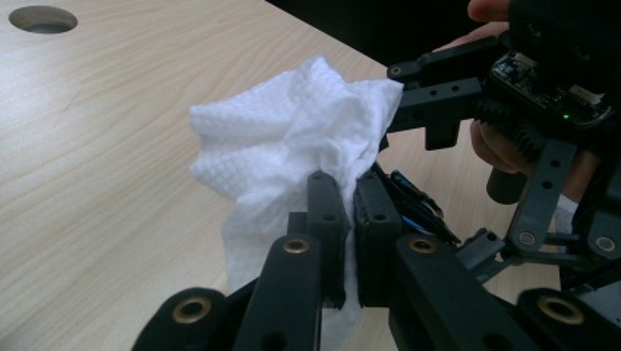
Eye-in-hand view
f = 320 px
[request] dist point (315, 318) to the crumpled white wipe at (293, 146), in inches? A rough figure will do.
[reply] They're about 3 in apart.
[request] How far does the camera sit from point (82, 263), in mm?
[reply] 174 mm from the camera.
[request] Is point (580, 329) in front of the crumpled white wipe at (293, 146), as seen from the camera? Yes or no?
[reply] yes
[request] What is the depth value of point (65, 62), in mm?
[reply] Depth: 265 mm.
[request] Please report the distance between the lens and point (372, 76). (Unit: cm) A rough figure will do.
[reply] I'd estimate 40 cm.
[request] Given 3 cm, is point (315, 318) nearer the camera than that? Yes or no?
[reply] no
